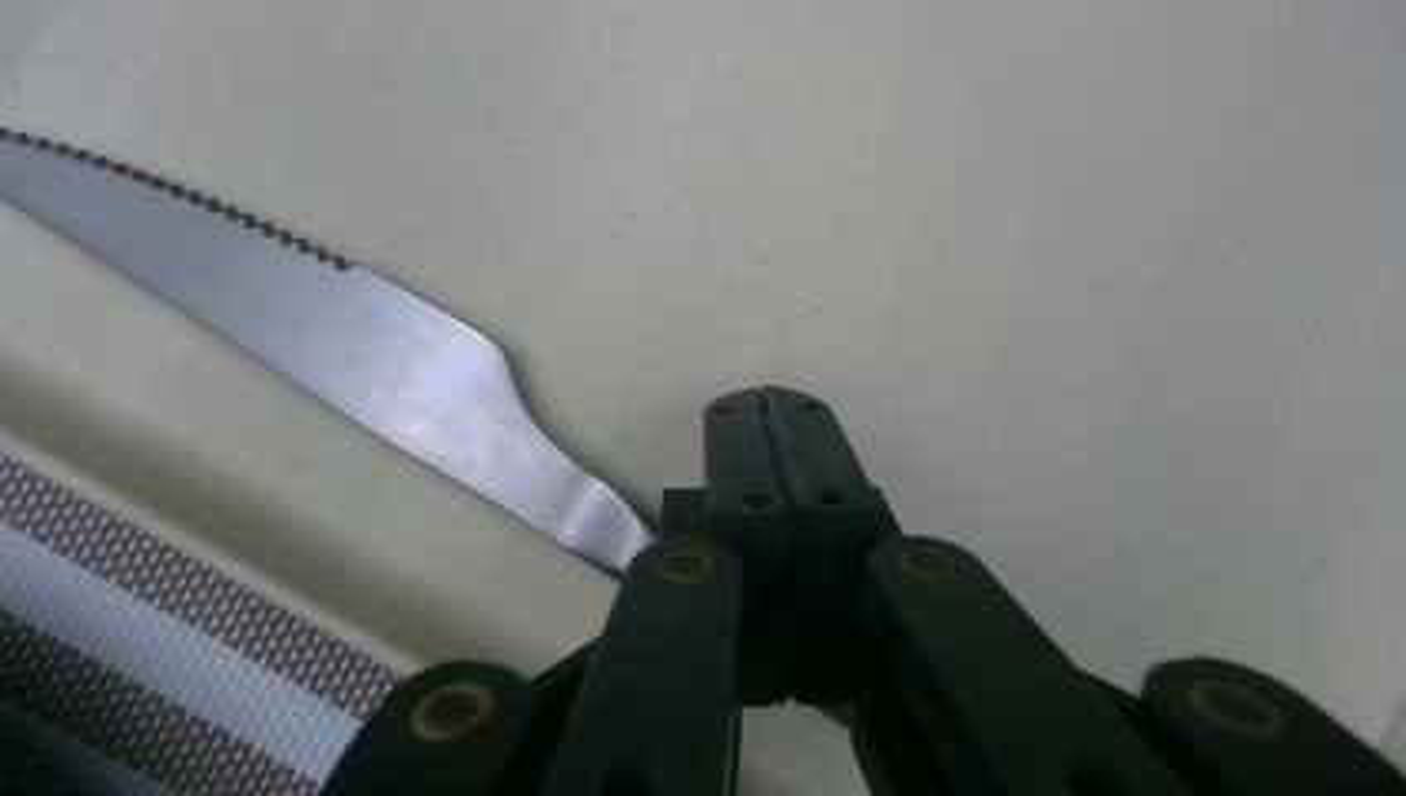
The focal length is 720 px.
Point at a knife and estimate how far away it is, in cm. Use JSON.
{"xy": [369, 346], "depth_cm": 11.3}
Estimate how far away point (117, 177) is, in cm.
11.3
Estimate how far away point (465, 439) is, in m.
0.112
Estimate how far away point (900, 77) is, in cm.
11.8
